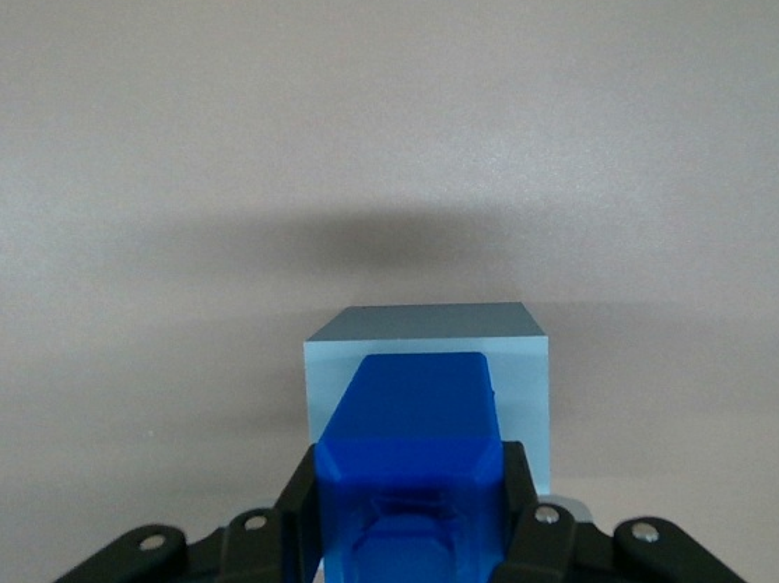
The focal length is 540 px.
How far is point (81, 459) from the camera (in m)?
0.282
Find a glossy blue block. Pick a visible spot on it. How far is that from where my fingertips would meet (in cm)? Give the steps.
Where the fingertips would meet: at (420, 455), depth ≈ 15.5 cm
Glossy blue block: at (409, 457), depth ≈ 12.6 cm
Forward = object depth - fingertip depth = 12.6 - 15.5 = -2.9 cm
Right of the fingertips ≈ -0.1 cm
Down from the fingertips ≈ -0.9 cm
Distance = √(forward² + right² + down²) = √((-2.9)² + (-0.1)² + (-0.9)²) = 3.0 cm
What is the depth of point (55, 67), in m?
0.267
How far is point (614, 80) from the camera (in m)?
0.266
